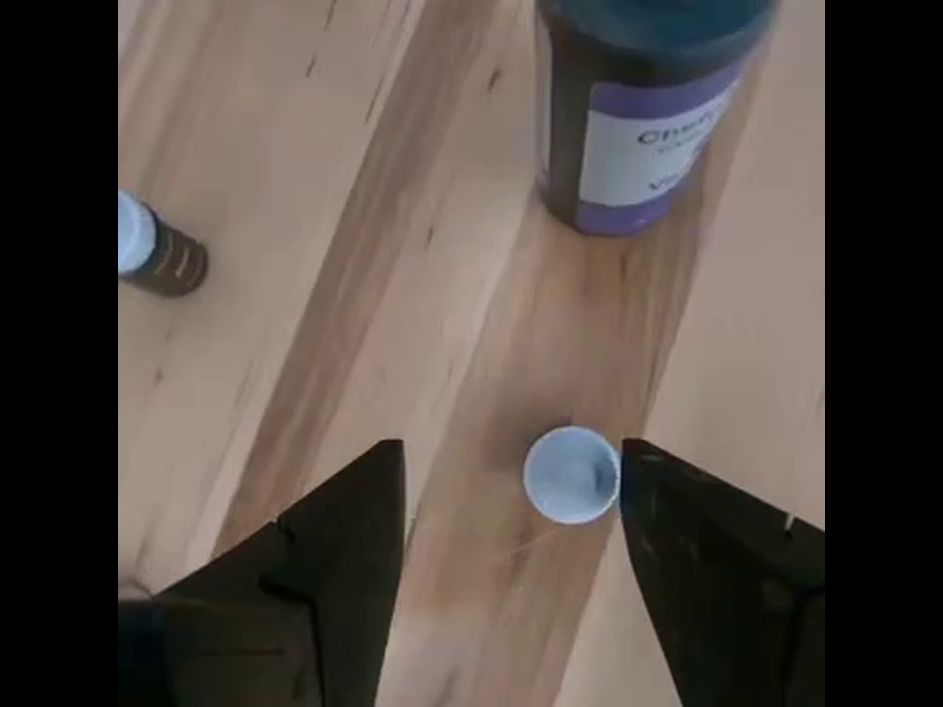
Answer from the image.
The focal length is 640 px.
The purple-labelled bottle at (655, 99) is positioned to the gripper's right.
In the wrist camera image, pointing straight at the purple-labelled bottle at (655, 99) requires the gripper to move up.
